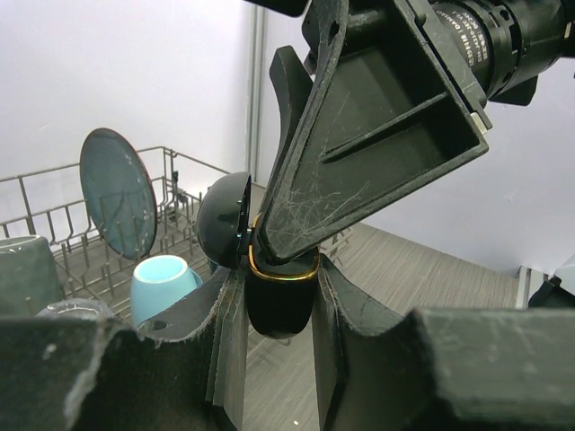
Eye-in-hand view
How much farther from the camera is the spot at (225, 110) than the spot at (194, 304) (metres)? Answer: 0.811 meters
How far does the camera sit from the charging case at (280, 299) (metres)? Answer: 0.103 meters
At what distance from the camera does the spot at (119, 24) appear (metres)? Answer: 0.620 meters
How far away from the viewer does the spot at (316, 410) sit (metres)? Answer: 0.405 meters
